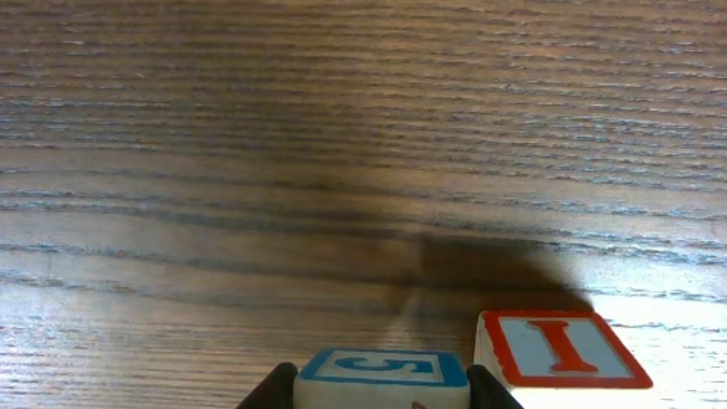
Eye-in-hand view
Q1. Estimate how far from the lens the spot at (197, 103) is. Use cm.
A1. 10.6 centimeters.

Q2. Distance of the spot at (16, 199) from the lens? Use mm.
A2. 114 millimeters.

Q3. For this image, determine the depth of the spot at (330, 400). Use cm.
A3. 7.6 centimeters.

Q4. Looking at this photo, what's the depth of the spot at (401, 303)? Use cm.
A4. 11.8 centimeters.

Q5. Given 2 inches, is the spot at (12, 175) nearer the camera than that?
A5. No.

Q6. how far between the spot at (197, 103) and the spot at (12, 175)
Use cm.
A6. 4.8 centimeters.

